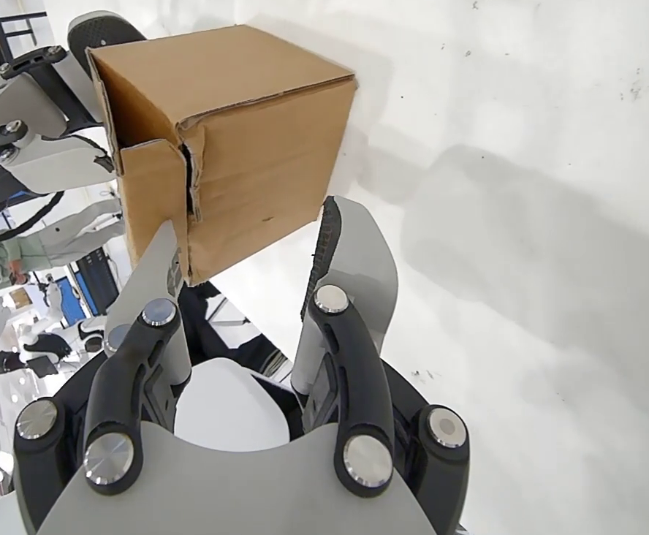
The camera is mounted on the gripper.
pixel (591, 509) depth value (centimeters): 16.1
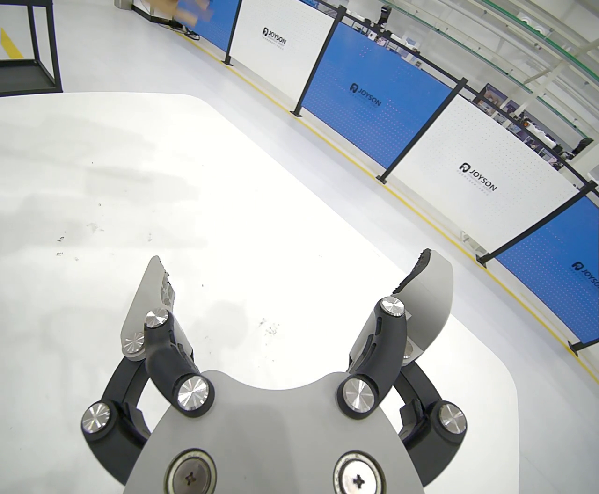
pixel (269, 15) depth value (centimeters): 259.8
